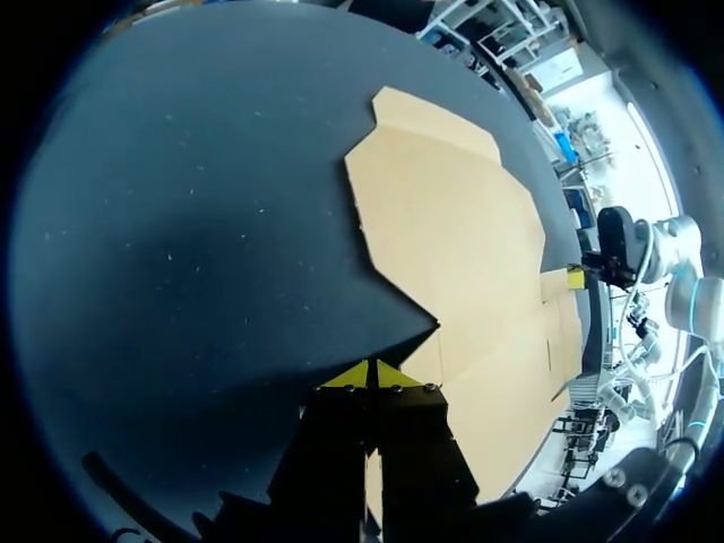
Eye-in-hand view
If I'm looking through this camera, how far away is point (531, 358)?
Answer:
The depth is 20.2 cm.
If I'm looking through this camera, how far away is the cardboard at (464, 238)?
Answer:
The depth is 16.6 cm.
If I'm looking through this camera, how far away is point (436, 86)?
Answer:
The depth is 21.4 cm.
